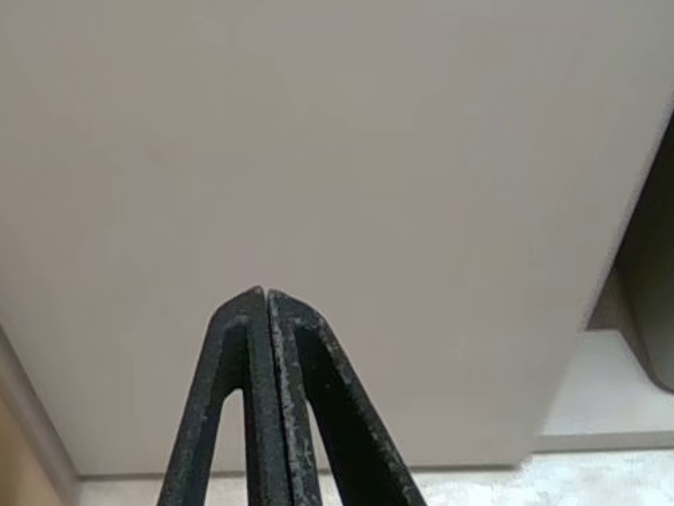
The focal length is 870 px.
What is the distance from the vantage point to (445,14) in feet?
1.399

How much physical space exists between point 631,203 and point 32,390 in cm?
44.7

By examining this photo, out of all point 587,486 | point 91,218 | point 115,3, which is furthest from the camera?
point 587,486

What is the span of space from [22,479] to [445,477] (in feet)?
1.205

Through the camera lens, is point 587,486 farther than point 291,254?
Yes

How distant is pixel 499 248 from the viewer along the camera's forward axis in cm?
55.4

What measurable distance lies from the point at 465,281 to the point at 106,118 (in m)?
0.251

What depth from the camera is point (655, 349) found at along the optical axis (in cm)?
79.2

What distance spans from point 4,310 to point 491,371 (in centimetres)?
35.4

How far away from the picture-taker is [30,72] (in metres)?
0.428

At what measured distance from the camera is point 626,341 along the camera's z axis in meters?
0.847

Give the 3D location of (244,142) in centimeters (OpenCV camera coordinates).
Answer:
(-5.1, -5.9, 47.6)

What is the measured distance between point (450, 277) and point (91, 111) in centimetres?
24.9

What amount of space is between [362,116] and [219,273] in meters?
0.149

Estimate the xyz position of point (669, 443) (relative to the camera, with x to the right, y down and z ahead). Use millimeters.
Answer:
(285, 168, 796)

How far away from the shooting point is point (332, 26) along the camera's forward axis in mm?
426

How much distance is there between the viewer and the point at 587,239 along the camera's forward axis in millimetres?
549

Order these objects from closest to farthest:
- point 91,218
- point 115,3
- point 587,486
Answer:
1. point 115,3
2. point 91,218
3. point 587,486

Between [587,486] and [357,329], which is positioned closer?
[357,329]

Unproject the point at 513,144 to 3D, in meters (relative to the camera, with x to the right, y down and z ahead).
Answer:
(0.090, -0.056, 0.491)

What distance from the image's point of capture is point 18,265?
21.36 inches

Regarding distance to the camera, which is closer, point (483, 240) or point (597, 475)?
point (483, 240)

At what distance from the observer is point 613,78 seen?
1.516 ft
